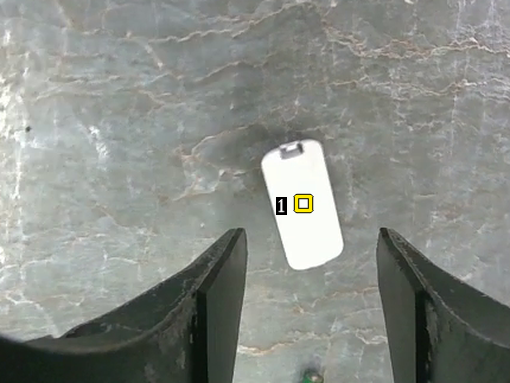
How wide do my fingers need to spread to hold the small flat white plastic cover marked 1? Roughly 1.1 inches
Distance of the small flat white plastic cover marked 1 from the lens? Roughly 8.0 inches
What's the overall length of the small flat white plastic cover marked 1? Roughly 2.3 inches
